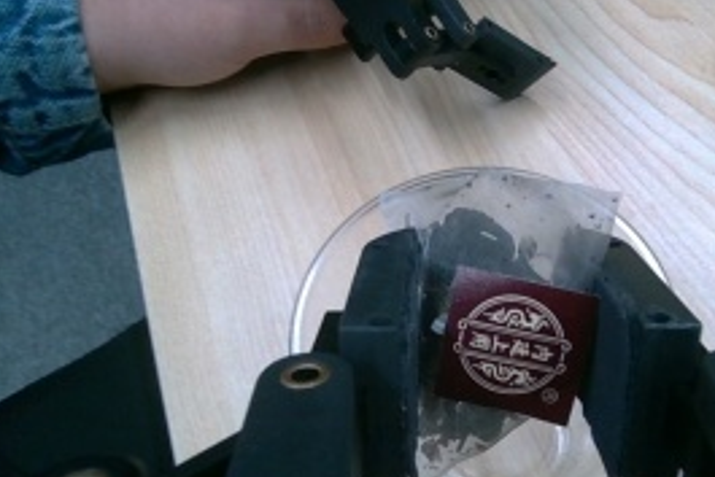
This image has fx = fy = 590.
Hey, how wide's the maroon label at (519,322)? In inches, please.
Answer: 0.8in
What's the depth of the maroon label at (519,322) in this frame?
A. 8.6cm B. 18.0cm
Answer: A. 8.6cm
